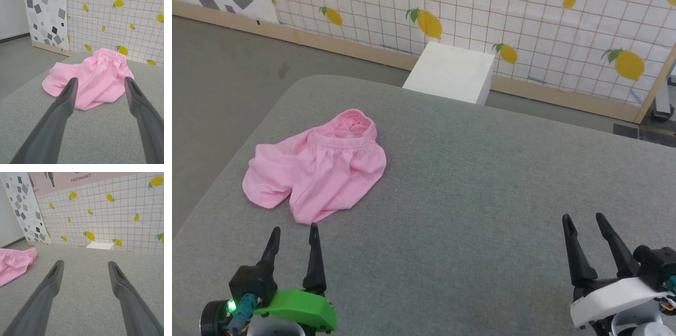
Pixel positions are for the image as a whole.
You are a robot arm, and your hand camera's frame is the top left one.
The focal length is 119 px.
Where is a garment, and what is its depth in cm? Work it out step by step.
Location: (97, 74)
Edge pixels: (82, 62), (96, 106)
Size in pixels = √((96 - 82)² + (106 - 62)²) = 46 px
True size ≈ 10.8 cm
Depth = focal length · true size / size in pixels = 119 · 10.8 / 46 = 27.9 cm
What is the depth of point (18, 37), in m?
1.687
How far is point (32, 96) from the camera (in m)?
0.303
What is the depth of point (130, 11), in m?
0.851
